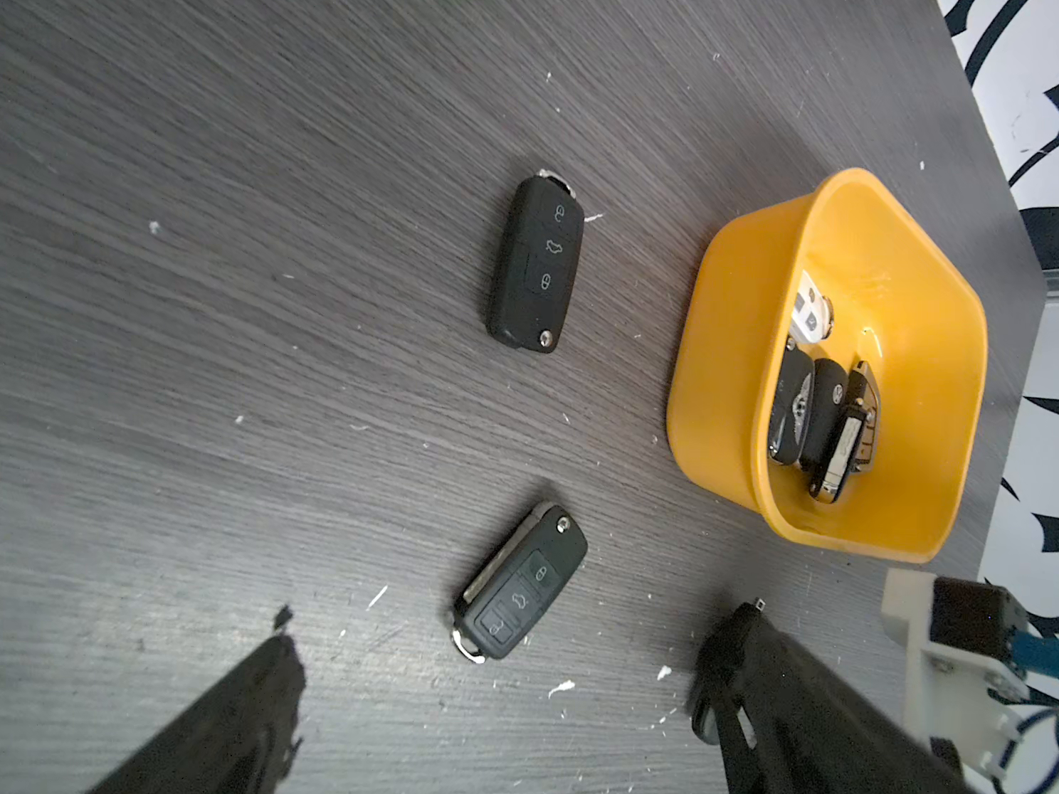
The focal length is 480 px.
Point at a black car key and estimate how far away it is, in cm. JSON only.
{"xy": [509, 594], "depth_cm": 19.7}
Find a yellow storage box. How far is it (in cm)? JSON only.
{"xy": [907, 306], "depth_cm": 31.8}
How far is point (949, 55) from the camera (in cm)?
40.6
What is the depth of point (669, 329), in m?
0.254
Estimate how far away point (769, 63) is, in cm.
28.0
